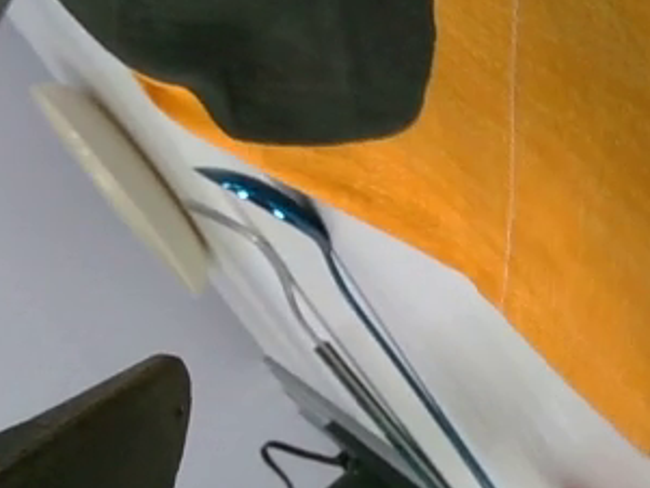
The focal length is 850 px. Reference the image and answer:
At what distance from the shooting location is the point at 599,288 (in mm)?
138

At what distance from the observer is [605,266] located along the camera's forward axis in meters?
0.133

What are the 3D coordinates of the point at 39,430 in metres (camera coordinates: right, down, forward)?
(-0.034, 0.023, 0.110)

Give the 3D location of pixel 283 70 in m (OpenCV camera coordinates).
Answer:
(-0.008, -0.038, 0.187)

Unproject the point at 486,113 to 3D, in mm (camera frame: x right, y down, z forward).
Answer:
(27, -22, 138)

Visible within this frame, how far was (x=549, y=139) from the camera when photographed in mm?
126

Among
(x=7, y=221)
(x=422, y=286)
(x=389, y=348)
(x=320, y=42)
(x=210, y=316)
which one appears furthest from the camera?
(x=210, y=316)

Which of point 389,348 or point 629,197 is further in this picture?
point 389,348

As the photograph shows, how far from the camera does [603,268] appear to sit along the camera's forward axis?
13.3cm

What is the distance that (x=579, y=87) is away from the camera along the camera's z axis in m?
0.110

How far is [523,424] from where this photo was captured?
0.253 meters

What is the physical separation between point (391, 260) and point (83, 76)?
1.476 feet

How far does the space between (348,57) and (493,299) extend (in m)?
0.060

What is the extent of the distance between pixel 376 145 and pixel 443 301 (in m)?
0.065

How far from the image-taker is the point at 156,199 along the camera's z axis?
2.095ft

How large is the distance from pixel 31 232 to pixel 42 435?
787 millimetres

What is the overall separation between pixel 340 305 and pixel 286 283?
0.281 ft

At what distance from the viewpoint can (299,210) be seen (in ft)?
1.013

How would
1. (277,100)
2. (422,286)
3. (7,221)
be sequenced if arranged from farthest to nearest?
1. (7,221)
2. (422,286)
3. (277,100)

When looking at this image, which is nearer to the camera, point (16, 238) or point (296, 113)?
point (296, 113)

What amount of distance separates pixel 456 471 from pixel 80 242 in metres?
0.559

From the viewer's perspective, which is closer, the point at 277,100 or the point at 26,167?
the point at 277,100

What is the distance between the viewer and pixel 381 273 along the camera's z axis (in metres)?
0.274
